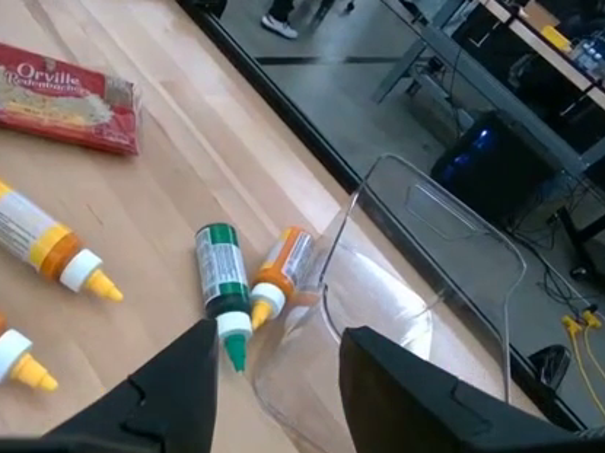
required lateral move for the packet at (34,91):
left
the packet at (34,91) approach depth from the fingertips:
13.1 inches
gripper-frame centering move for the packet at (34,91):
7.3 inches left; 1.9 inches up
